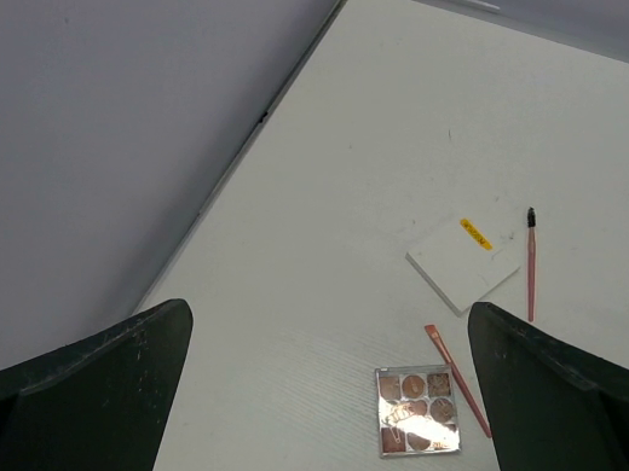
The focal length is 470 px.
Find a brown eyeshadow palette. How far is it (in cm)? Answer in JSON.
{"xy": [417, 408], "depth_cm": 38.5}
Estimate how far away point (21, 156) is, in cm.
30.1
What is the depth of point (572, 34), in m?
0.580
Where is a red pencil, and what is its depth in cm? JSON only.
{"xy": [431, 330], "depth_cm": 41.8}
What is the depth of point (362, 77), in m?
0.555
